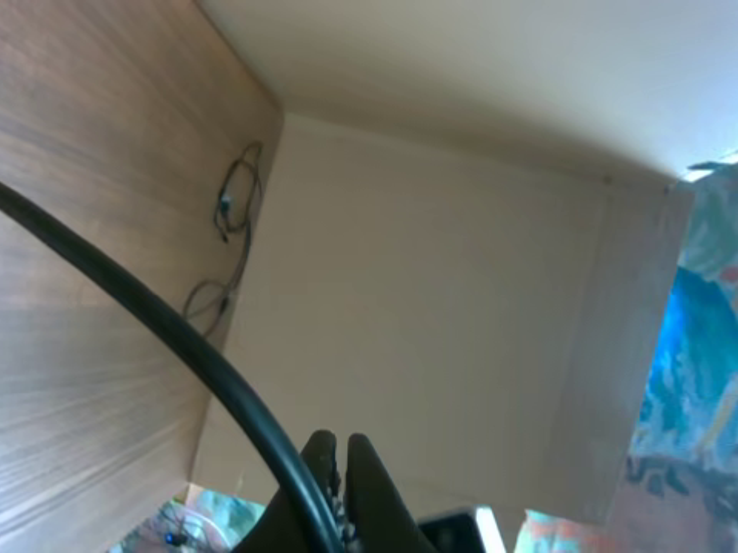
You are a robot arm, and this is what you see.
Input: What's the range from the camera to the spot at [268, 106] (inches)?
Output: Somewhere near 35.5 inches.
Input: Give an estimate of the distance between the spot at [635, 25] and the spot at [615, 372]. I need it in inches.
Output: Somewhere around 25.1 inches.
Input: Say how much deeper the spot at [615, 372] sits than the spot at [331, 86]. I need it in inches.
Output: Just about 5.5 inches.
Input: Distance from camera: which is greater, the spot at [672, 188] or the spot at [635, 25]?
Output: I think the spot at [672, 188].
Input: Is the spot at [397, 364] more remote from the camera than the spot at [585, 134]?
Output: yes
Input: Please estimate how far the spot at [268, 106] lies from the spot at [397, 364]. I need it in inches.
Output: 21.2 inches or so.
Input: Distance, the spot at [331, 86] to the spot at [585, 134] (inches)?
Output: Looks like 15.4 inches.
